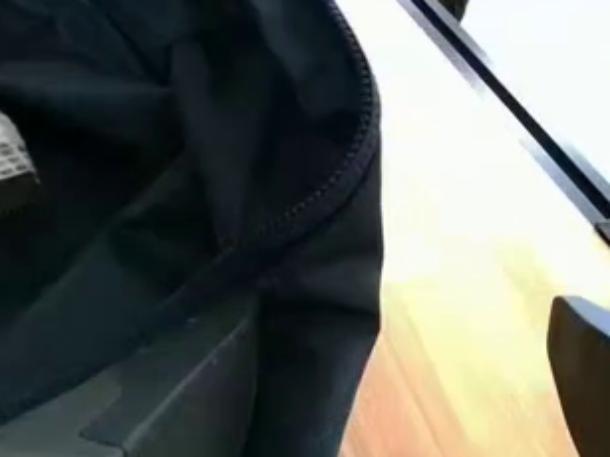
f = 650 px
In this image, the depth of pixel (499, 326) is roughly 135 mm.
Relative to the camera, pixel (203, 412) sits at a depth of 81 mm.
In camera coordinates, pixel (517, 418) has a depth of 120 mm.
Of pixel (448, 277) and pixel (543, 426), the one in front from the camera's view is pixel (543, 426).
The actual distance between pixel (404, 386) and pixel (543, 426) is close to 28 mm.
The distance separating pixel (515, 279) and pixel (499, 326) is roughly 15 mm.
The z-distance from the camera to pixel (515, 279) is 145 mm.
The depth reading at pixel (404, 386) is 121 mm.
